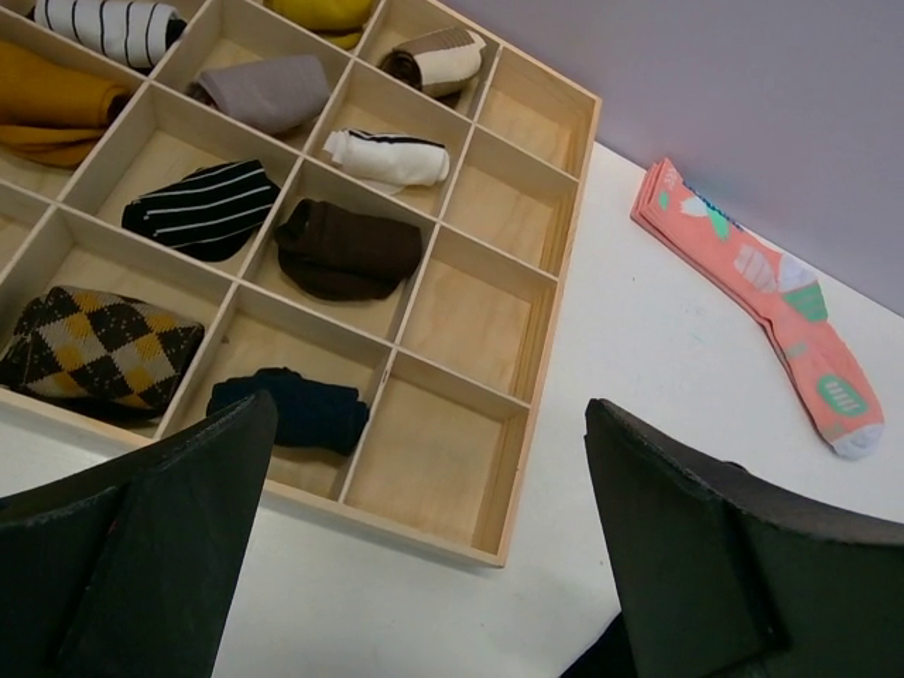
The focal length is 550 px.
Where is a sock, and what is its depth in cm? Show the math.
Position in the image: (767, 281)
Edge pixels: (655, 167), (882, 430)
Apparent size = √((882 - 655)² + (430 - 167)²) = 347 px
Actual size ≈ 36.0 cm
Depth = focal length × actual size / apparent size = 550 × 36.0 / 347 = 57.1 cm
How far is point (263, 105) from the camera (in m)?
0.396
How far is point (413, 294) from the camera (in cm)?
39.1
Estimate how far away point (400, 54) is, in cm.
45.5
